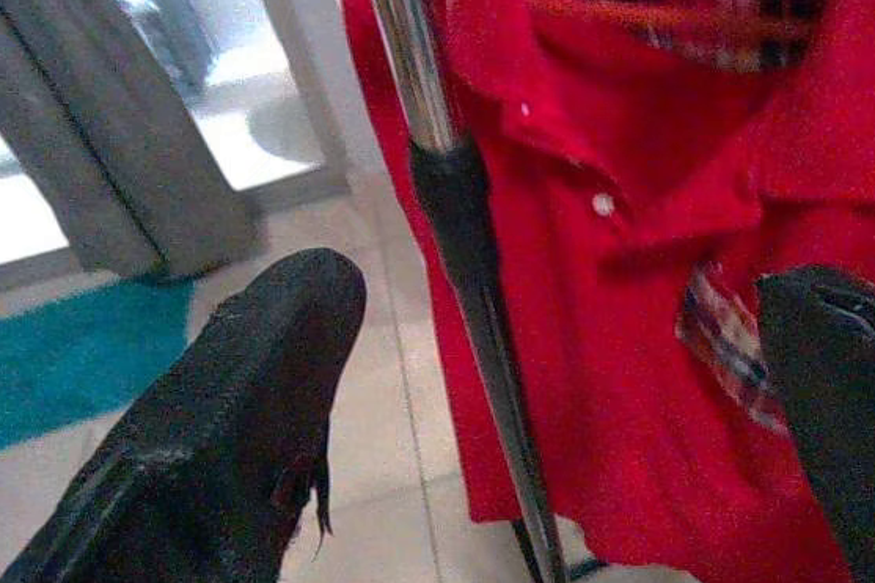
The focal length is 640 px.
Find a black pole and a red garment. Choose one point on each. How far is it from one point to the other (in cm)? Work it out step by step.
Black pole: pixel (450, 173), depth ≈ 25.4 cm
Red garment: pixel (641, 211), depth ≈ 33.3 cm
Offset in the image plane ≈ 9.4 cm
Depth offset = 33.3 − 25.4 = 7.9 cm
Straight-line distance = √(offset in the image plane² + depth offset²) = √(9.4² + 7.9²) = 12.3 cm
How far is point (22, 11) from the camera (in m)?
0.901
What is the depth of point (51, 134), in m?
1.000
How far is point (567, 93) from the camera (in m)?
0.309
